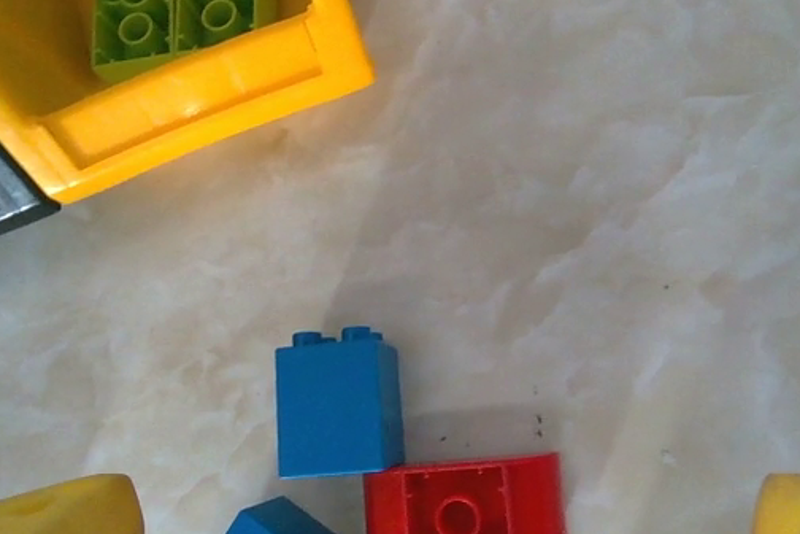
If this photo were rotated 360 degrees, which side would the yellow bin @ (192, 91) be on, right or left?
left

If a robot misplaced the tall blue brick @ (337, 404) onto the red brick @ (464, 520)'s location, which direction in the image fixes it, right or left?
left

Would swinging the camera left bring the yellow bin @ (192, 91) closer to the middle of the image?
yes

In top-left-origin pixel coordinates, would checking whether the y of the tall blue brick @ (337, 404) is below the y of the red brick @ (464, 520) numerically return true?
yes

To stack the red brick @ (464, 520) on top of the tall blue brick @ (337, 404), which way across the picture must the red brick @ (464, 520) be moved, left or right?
left

